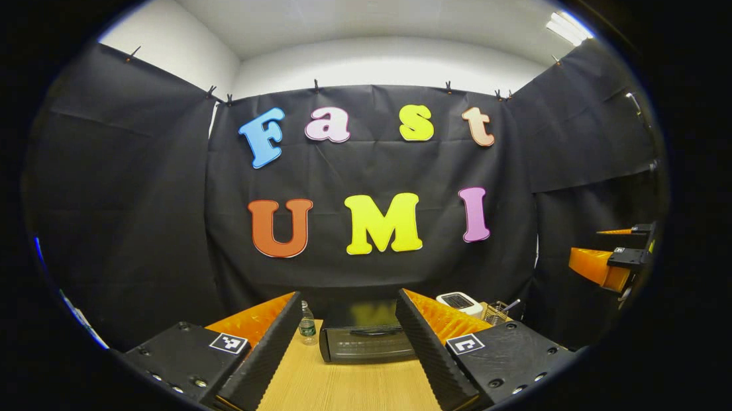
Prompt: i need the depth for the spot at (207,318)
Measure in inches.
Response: about 25.1 inches

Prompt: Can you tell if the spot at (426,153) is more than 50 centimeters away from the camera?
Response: yes

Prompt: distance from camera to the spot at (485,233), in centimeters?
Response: about 89.0 centimeters

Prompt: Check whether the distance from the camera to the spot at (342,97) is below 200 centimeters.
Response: yes

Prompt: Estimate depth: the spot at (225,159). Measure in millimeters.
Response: about 861 millimeters

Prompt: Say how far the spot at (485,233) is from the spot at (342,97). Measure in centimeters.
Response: about 104.9 centimeters

